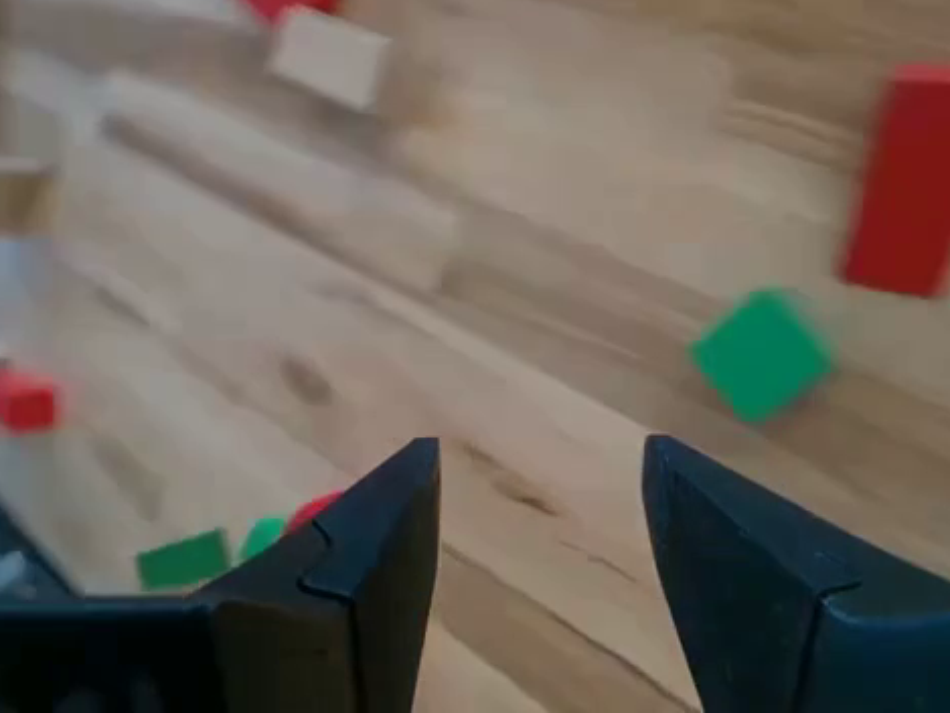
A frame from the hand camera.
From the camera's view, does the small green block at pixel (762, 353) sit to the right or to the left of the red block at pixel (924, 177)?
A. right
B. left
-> B
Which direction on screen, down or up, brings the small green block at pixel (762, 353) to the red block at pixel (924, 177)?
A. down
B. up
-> B
